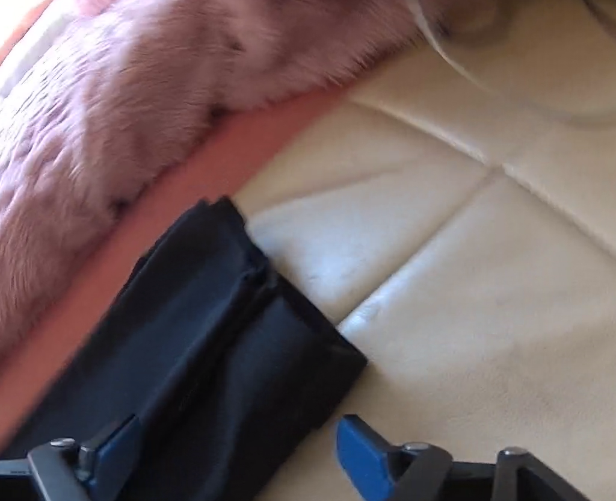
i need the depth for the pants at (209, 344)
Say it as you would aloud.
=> Eighteen centimetres
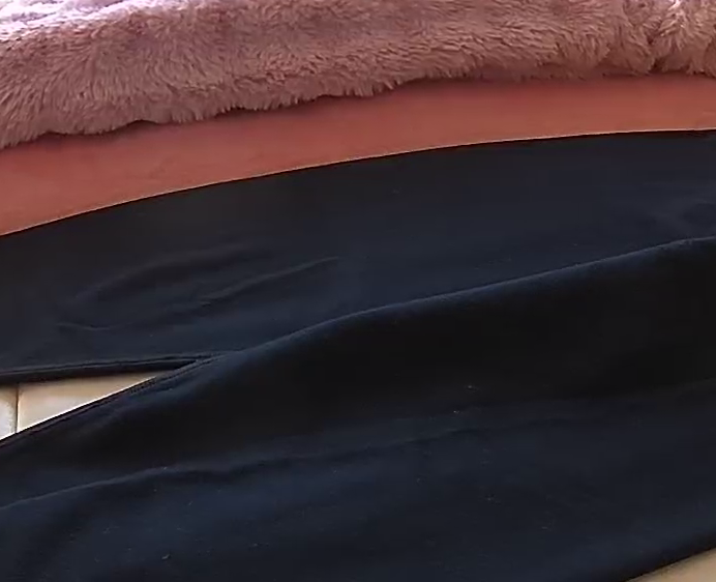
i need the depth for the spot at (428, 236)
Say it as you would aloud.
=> Forty-eight centimetres
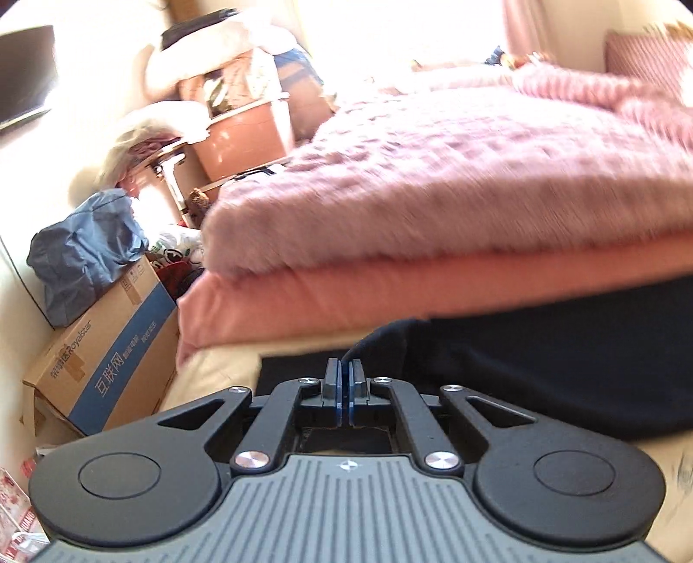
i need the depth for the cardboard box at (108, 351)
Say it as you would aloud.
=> Eighty-one centimetres
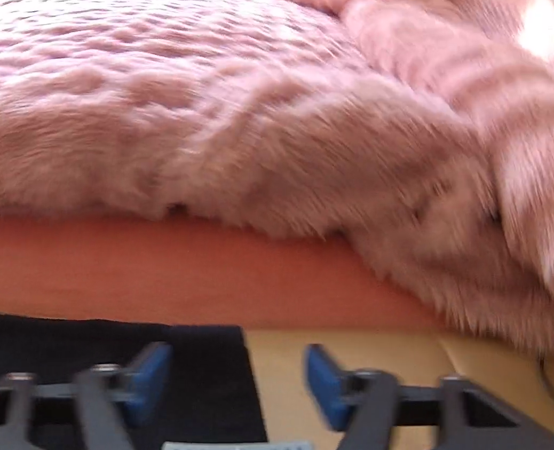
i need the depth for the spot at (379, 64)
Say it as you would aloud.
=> Fifty-four centimetres
